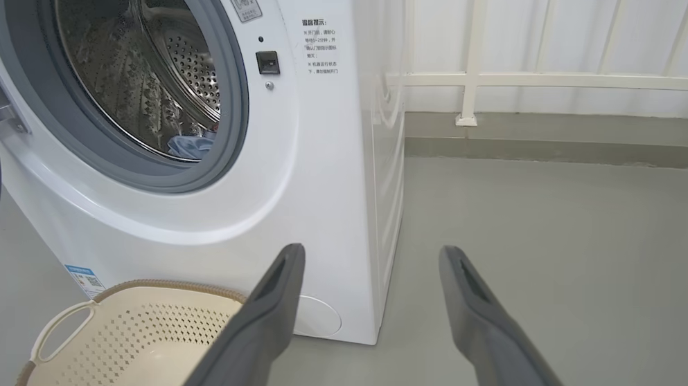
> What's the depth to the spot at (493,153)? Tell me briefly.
The camera is separated from the spot at (493,153) by 105.9 cm.
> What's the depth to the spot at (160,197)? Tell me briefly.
The camera is separated from the spot at (160,197) by 48.6 cm.
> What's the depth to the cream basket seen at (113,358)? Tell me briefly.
The camera is separated from the cream basket seen at (113,358) by 54.3 cm.
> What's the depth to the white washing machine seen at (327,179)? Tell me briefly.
The camera is separated from the white washing machine seen at (327,179) by 38.0 cm.
